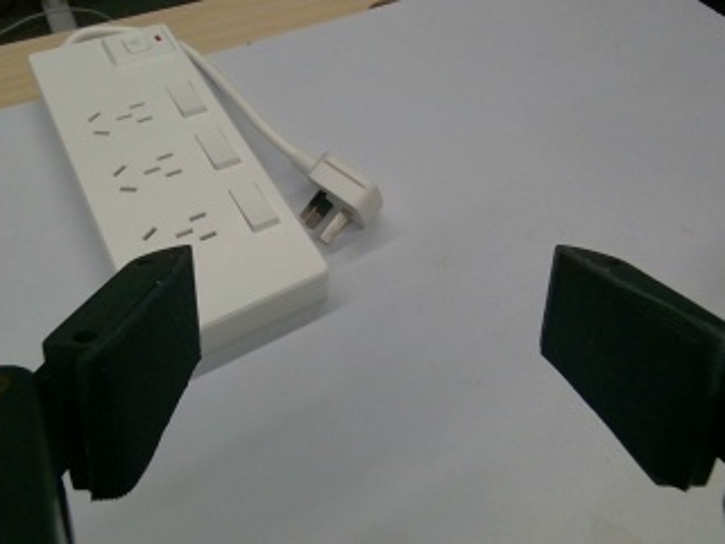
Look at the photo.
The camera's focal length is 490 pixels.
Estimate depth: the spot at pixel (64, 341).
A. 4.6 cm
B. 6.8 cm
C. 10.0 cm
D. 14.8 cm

B

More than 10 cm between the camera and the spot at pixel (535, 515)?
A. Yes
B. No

A

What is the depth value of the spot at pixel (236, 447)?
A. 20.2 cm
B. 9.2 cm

A

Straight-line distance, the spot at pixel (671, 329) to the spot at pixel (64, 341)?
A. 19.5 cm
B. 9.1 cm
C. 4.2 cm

B

